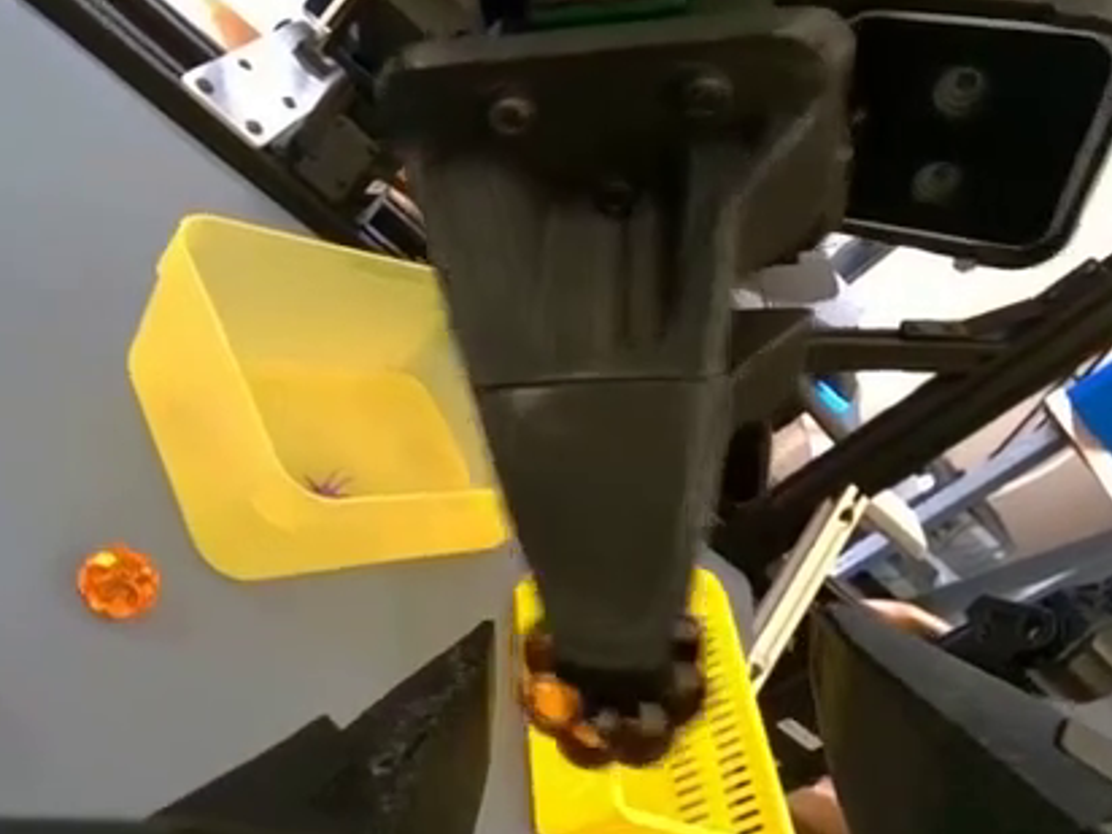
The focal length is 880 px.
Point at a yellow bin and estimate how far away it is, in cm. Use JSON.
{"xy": [295, 363], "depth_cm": 40.3}
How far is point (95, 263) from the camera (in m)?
0.356
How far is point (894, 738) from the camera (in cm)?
8.3
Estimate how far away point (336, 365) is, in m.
0.423
